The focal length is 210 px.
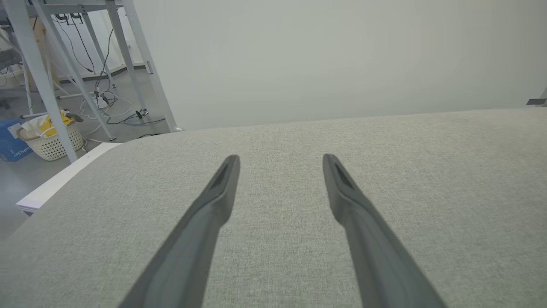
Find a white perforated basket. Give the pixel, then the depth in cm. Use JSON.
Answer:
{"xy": [53, 147], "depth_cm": 106.9}

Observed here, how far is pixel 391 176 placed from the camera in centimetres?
25.7

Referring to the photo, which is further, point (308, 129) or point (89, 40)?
point (89, 40)

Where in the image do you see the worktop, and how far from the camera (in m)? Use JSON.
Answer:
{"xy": [427, 171], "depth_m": 0.258}

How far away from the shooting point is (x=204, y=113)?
2.219 ft

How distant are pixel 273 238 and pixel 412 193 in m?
0.163

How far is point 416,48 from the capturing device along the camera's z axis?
1.764 ft

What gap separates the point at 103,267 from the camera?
194 millimetres

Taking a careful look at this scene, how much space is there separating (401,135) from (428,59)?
14.65 inches

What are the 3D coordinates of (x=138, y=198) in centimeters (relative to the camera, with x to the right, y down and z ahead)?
(-17.7, 6.8, 26.7)

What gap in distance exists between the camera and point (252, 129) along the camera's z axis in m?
0.413

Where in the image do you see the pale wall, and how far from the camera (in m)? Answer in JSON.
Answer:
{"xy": [320, 56], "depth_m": 0.559}

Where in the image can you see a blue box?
(10, 147)

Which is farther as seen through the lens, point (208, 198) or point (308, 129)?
point (308, 129)

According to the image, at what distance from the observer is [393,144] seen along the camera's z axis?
1.032 ft

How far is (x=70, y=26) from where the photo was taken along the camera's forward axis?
6.175 ft

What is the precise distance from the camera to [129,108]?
164.9 cm

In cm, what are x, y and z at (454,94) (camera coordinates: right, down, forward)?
(53.7, -15.3, 60.5)

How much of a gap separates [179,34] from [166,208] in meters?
0.487

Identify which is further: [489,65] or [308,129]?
[489,65]
